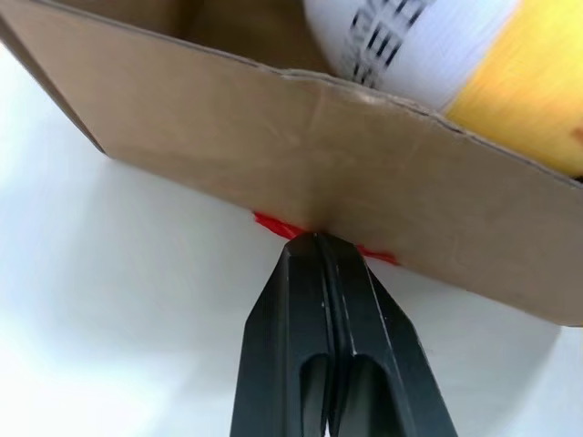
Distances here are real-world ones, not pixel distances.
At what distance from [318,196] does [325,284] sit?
0.019m

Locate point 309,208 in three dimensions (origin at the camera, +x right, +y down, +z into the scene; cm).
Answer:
(0.4, -0.2, 8.2)

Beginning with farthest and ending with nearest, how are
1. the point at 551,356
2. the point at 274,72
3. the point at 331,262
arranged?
the point at 551,356 → the point at 331,262 → the point at 274,72

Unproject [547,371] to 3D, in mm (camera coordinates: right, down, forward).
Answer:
(76, 45, 106)

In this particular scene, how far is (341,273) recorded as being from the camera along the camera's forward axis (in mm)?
68

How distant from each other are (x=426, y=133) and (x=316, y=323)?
0.115 ft

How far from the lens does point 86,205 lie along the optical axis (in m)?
0.102

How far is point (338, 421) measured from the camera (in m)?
0.065

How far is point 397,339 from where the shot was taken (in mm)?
60

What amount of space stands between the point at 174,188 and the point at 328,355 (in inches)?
2.64

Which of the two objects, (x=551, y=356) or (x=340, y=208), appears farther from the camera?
(x=551, y=356)

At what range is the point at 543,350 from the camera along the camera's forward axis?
0.351 feet

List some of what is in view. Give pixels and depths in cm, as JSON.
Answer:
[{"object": "red tape", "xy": [274, 224], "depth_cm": 10.1}]

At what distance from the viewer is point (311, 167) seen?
0.215ft

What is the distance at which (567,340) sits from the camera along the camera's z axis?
0.107 m

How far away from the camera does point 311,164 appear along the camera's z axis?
6.5 cm

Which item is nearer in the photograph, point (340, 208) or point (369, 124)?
point (369, 124)
